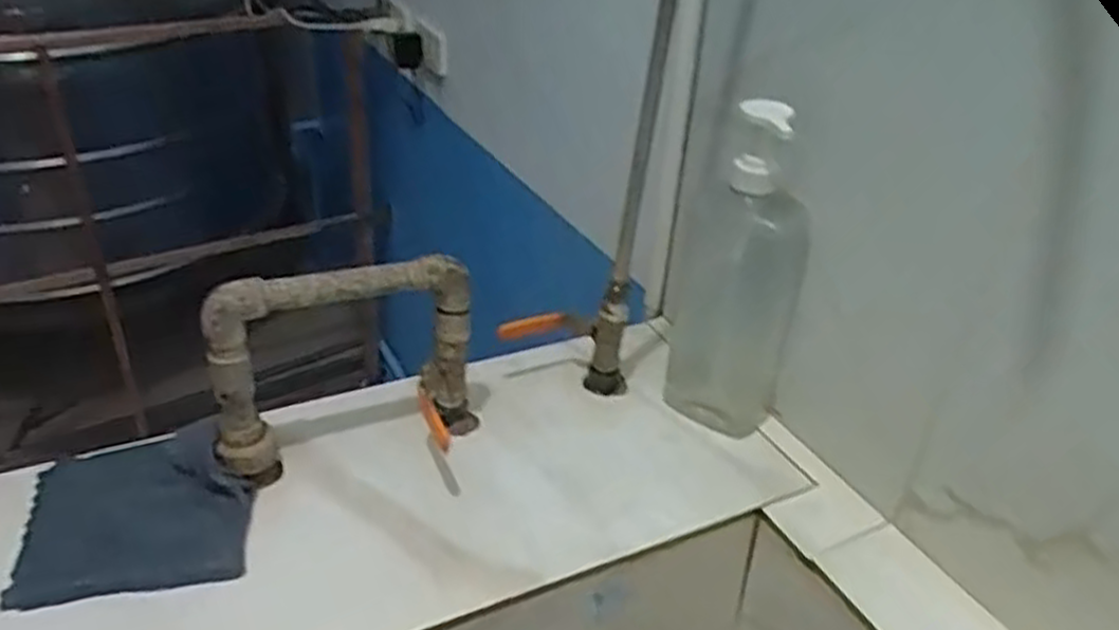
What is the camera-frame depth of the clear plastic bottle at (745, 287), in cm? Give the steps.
Edges: (788, 103), (705, 426)
Actual size parallel to the image plane ≈ 28.1 cm
Size in pixels = √((788 - 705)² + (426 - 103)²) = 333 px
Focal length ≈ 830 px
Distance = focal length · actual size / size in pixels = 830 · 28.1 / 333 = 70.0 cm
